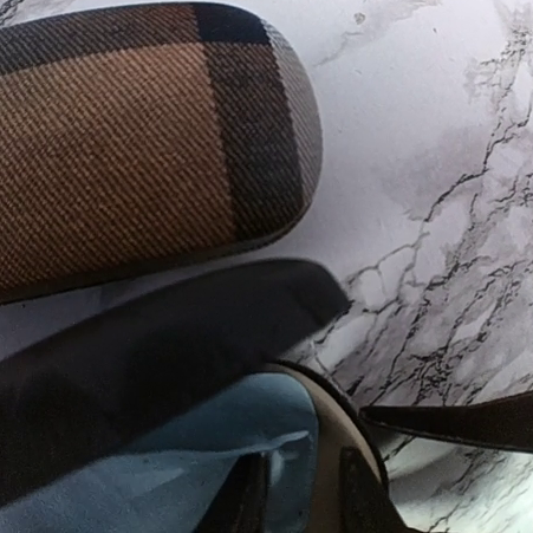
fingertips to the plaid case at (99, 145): 0.087 metres.
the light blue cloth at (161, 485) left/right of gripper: Left.
